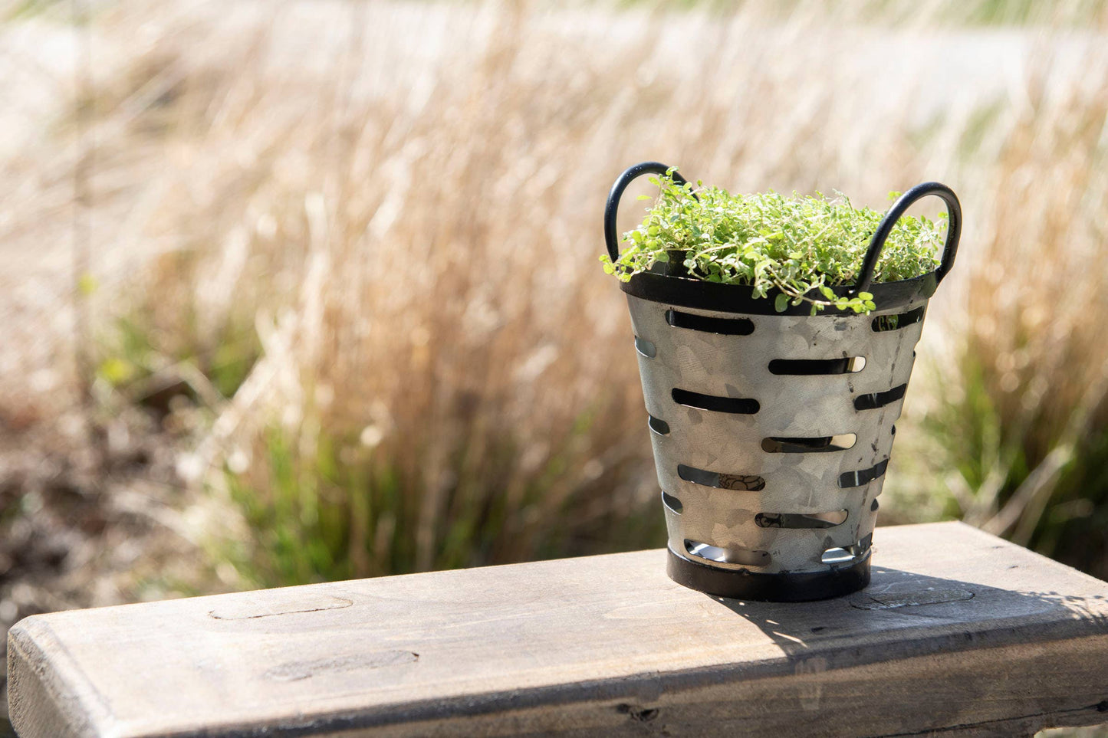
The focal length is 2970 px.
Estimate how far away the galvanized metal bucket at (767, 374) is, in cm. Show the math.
Edge pixels: (946, 187), (671, 577)
Physical size ≈ 21.4 cm
Size in pixels = √((946 - 671)² + (577 - 187)²) = 477 px
Depth = focal length × physical size / size in pixels = 2970 × 21.4 / 477 = 133.2 cm
